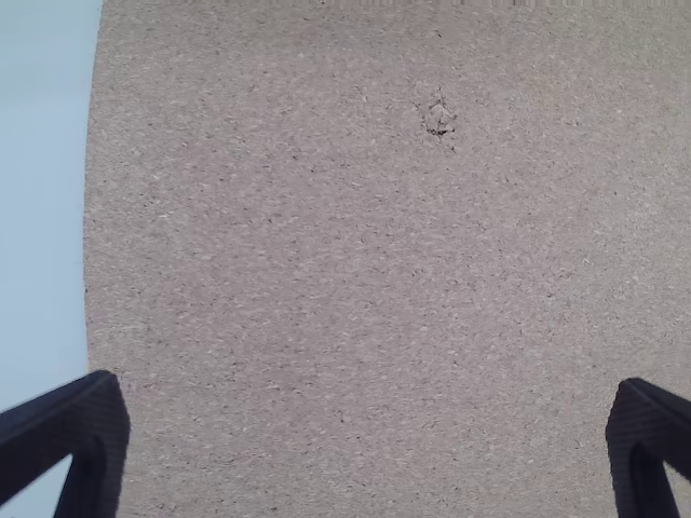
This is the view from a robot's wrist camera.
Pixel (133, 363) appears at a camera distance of 17.8 cm.
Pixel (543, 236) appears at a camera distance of 20.0 cm.
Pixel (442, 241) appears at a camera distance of 19.4 cm.
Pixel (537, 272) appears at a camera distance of 19.9 cm.
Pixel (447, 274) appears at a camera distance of 19.4 cm.
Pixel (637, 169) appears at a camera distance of 20.6 cm.
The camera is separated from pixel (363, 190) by 19.0 cm.
